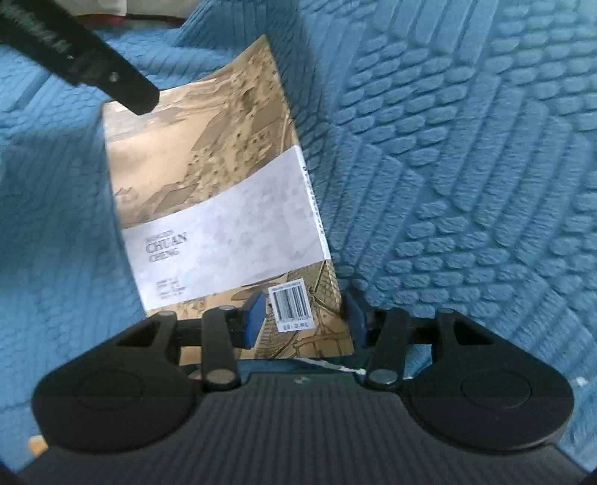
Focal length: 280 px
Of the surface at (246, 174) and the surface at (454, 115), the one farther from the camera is the surface at (246, 174).
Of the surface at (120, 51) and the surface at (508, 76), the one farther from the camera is the surface at (120, 51).
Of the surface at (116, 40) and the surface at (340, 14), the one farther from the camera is the surface at (116, 40).
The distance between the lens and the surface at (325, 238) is 17 cm.
